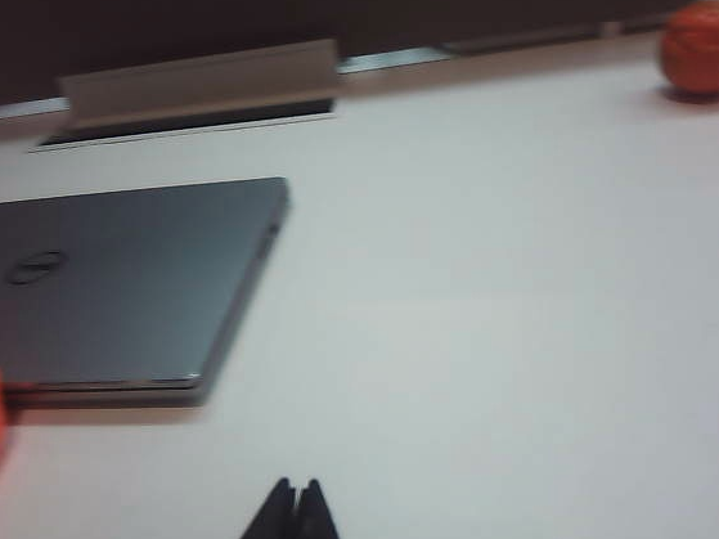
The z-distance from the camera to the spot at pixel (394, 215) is 43.5cm.
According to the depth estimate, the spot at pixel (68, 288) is 38.4cm from the camera.
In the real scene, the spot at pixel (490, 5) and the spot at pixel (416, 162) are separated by 30.1cm, point to point.
